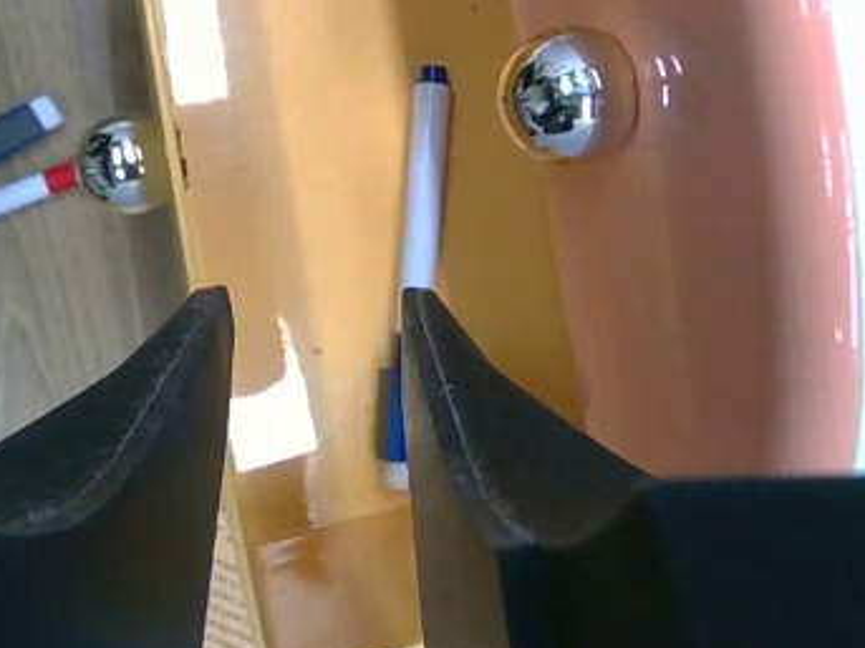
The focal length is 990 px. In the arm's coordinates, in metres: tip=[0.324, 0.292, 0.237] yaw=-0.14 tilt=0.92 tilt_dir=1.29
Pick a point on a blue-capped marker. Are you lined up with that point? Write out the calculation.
Blue-capped marker: pixel (422, 205)
Where the gripper would land if it went straight down: (251, 273)
Offset right in the picture ~ 0.045 m
Offset up in the picture ~ 0.017 m
Picture right, in the arm's axes = (cos(yaw), sin(yaw)) = (cos(-0.14), sin(-0.14)) = (0.990, -0.140)
Picture up, in the arm's axes = (-sin(yaw), cos(yaw)) = (0.140, 0.990)
Move = offset right * picture right + offset up * picture up = 0.045 * (0.990, -0.140) + 0.017 * (0.140, 0.990) = (0.047, 0.011) m
Goal = tip + move = (0.324, 0.292) + (0.047, 0.011) = (0.371, 0.303) m
Length of the move = sqrt(0.047**2 + 0.011**2) = 0.048 m
Lined up (within 0.02 m)? 0.048 >= 0.02, so no
